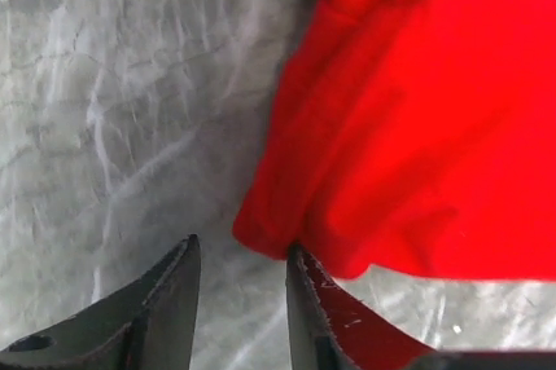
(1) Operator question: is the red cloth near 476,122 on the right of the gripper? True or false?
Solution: True
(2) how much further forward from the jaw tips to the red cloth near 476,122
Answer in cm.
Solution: About 3.5 cm
